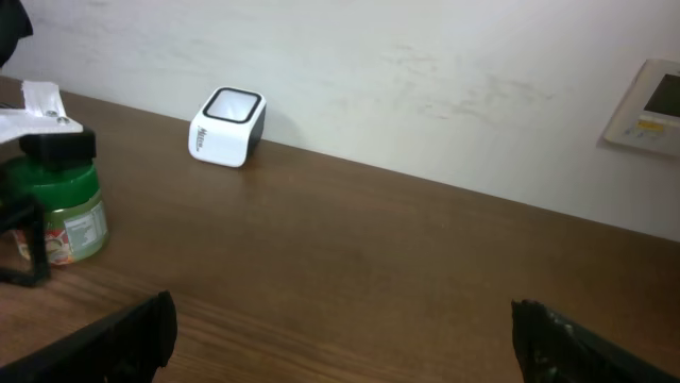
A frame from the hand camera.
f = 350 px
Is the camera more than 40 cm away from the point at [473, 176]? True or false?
True.
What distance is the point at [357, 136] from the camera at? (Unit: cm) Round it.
Around 62 cm.
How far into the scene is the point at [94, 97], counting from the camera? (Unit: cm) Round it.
Around 68 cm.
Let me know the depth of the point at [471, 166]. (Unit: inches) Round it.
Around 24 in.
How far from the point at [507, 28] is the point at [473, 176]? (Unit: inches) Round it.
Around 9 in.
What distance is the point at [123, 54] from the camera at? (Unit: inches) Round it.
Around 25 in.
